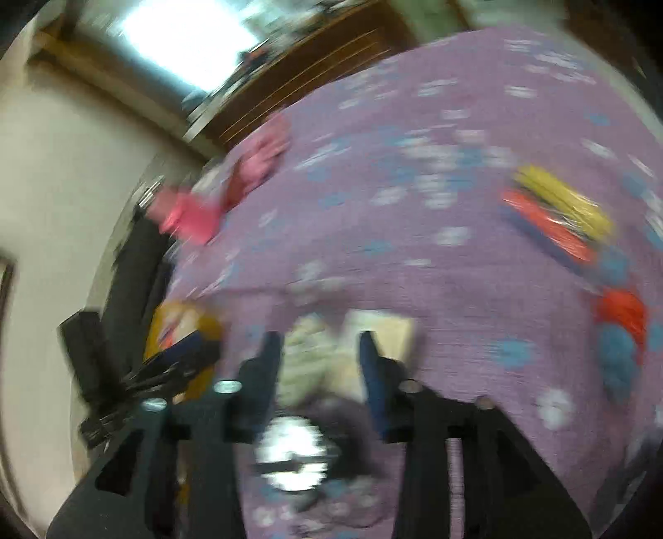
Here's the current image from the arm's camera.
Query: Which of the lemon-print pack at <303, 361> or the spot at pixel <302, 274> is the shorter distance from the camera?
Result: the lemon-print pack at <303, 361>
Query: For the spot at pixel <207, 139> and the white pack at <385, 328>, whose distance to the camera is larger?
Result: the spot at pixel <207, 139>
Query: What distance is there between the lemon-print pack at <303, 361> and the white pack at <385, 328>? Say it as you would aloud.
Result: seven centimetres
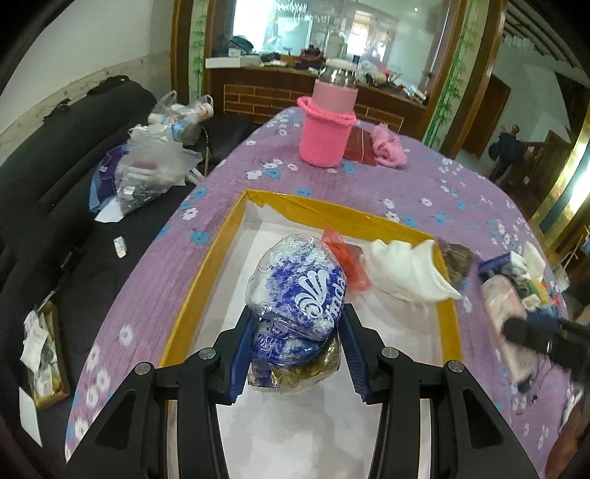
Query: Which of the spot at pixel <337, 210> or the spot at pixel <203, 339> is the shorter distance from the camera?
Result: the spot at pixel <203, 339>
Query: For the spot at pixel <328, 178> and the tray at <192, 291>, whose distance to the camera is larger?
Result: the spot at pixel <328, 178>
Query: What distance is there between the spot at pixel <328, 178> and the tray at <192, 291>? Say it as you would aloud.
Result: twenty-seven centimetres
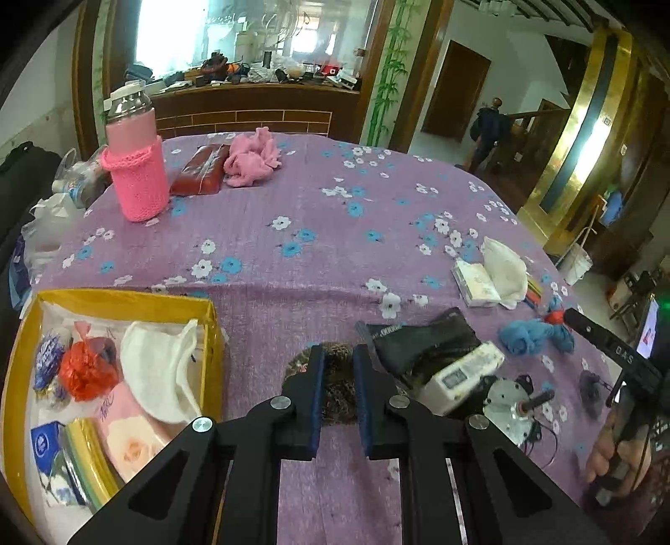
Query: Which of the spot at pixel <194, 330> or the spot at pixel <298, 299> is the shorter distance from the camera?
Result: the spot at pixel <194, 330>
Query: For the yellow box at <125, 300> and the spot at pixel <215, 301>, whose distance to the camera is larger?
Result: the spot at pixel <215, 301>
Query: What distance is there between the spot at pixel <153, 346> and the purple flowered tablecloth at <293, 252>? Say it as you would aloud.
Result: seventeen centimetres
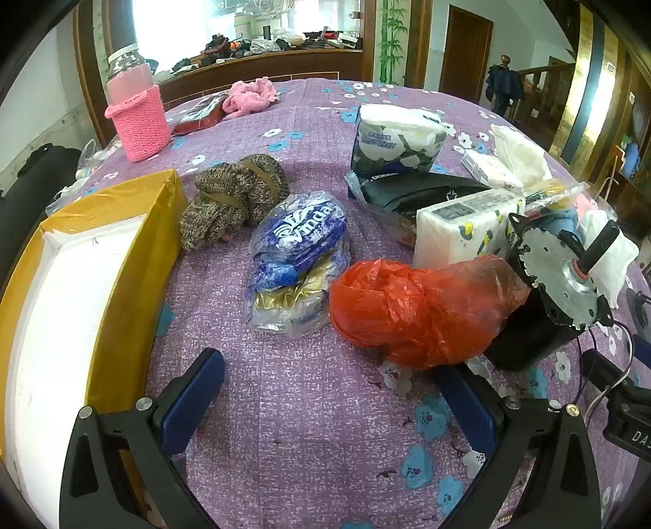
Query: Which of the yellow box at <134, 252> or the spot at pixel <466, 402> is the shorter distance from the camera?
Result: the spot at pixel <466, 402>
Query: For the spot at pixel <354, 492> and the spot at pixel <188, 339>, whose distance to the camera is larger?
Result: the spot at pixel <188, 339>
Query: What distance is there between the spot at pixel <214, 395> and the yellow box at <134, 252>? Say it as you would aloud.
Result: nine centimetres
